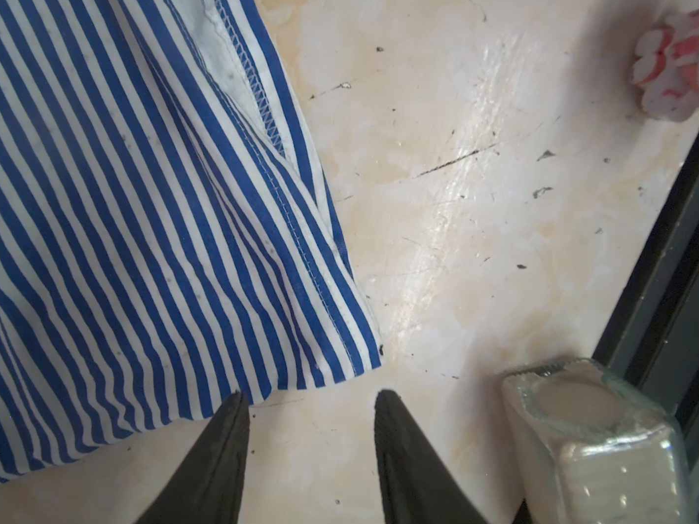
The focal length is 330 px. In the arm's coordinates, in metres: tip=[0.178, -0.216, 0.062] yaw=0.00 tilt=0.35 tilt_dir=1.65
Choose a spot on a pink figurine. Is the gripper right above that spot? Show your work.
Pink figurine: pixel (693, 52)
Spot straight below the gripper: (309, 336)
Offset right in the picture ≈ 0.134 m
Offset up in the picture ≈ 0.104 m
Picture right, in the arm's axes = (cos(yaw), sin(yaw)) = (cos(0.00), sin(0.00)) = (1.000, 0.000)
Picture up, in the arm's axes = (-sin(yaw), cos(yaw)) = (0.000, 1.000)
Move = offset right * picture right + offset up * picture up = 0.134 * (1.000, 0.000) + 0.104 * (0.000, 1.000) = (0.134, 0.104) m
New position = tip + move = (0.178, -0.216) + (0.134, 0.104) = (0.312, -0.112) m
Length of the move = sqrt(0.134^2 + 0.104^2) = 0.170 m
Lined up (within 0.02 m)? 0.170 >= 0.02, so no
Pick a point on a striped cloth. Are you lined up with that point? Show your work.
Striped cloth: pixel (91, 266)
Spot straight below the gripper: (309, 336)
Offset right in the picture ≈ -0.096 m
Offset up in the picture ≈ 0.028 m
Picture right, in the arm's axes = (cos(yaw), sin(yaw)) = (cos(0.00), sin(0.00)) = (1.000, 0.000)
Picture up, in the arm's axes = (-sin(yaw), cos(yaw)) = (0.000, 1.000)
Move = offset right * picture right + offset up * picture up = -0.096 * (1.000, 0.000) + 0.028 * (0.000, 1.000) = (-0.096, 0.028) m
New position = tip + move = (0.178, -0.216) + (-0.096, 0.028) = (0.082, -0.188) m
Length of the move = sqrt((-0.096)^2 + 0.028^2) = 0.100 m
Lined up (within 0.02 m)? 0.100 >= 0.02, so no
